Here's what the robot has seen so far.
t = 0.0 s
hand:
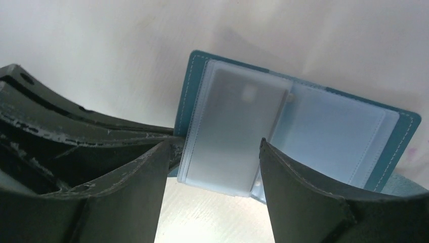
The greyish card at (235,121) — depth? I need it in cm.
15.2 centimetres
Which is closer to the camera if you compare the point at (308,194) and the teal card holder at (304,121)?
The point at (308,194)
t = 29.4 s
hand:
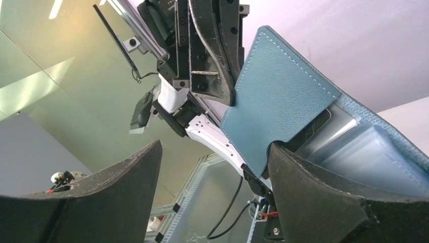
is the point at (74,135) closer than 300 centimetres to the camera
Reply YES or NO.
YES
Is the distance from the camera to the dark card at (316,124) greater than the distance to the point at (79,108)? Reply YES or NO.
NO
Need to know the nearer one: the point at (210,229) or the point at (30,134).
The point at (210,229)
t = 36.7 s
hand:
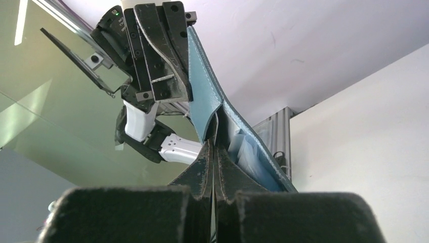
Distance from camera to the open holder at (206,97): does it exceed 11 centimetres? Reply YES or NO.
YES
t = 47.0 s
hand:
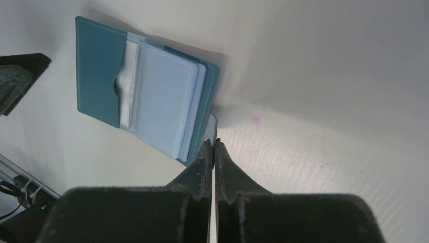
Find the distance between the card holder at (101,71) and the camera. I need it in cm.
21.4 centimetres
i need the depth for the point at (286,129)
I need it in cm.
16.9 centimetres
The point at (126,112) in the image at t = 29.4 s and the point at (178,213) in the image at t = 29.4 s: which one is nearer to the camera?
The point at (178,213) in the image at t = 29.4 s
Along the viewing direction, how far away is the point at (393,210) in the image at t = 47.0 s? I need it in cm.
15.5 centimetres
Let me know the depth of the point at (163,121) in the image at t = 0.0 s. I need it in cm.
20.6 centimetres
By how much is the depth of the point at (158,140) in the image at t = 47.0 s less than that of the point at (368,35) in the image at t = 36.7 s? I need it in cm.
31.4 centimetres
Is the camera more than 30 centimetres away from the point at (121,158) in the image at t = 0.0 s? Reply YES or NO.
NO
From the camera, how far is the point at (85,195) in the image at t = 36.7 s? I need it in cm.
3.2 centimetres
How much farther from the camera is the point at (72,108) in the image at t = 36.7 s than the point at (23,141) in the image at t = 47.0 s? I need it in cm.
103.1 centimetres
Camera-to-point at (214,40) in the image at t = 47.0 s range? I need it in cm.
17.1 centimetres
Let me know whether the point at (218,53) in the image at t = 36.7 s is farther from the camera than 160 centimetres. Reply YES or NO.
NO
